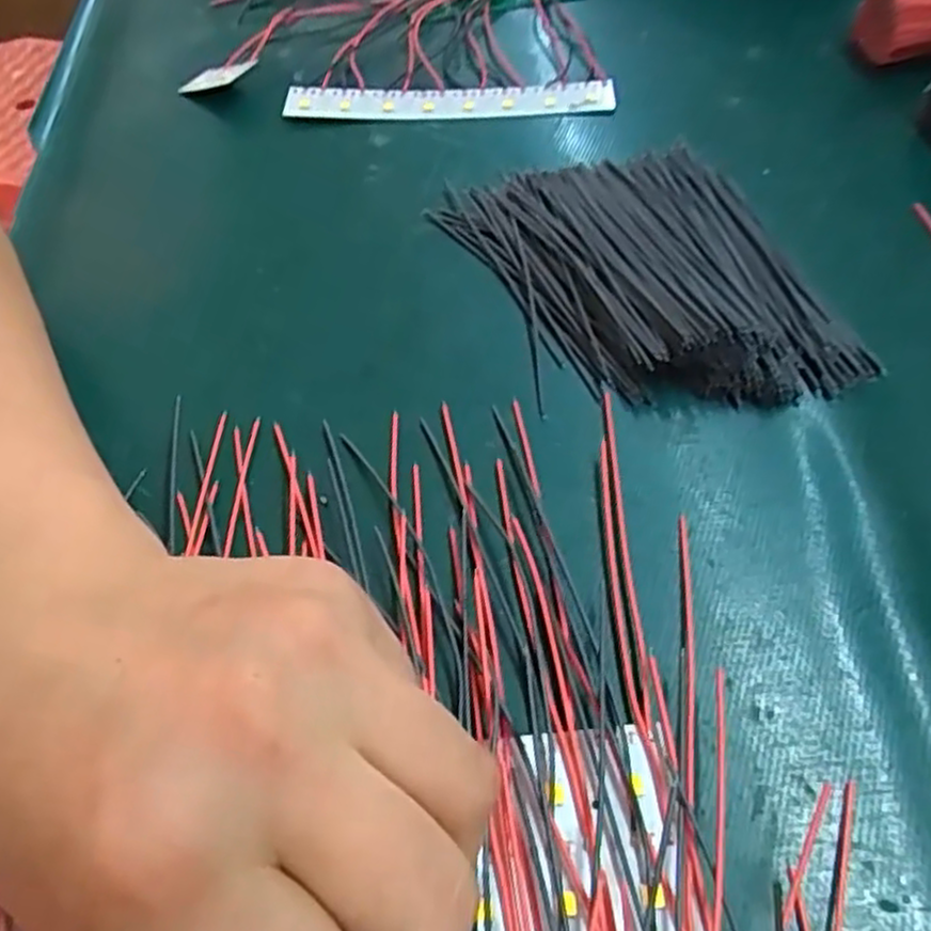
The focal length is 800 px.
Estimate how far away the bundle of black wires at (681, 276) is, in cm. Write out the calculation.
Edges: (428, 213), (879, 374)
Real size ≈ 17.6 cm
Size in pixels = √((879 - 428)² + (374 - 213)²) = 479 px
Distance from the camera = focal length · real size / size in pixels = 800 · 17.6 / 479 = 29.4 cm
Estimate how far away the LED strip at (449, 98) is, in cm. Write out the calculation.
Edges: (283, 105), (615, 98)
Real size ≈ 15.9 cm
Size in pixels = √((615 - 283)² + (105 - 98)²) = 332 px
Distance from the camera = focal length · real size / size in pixels = 800 · 15.9 / 332 = 38.3 cm
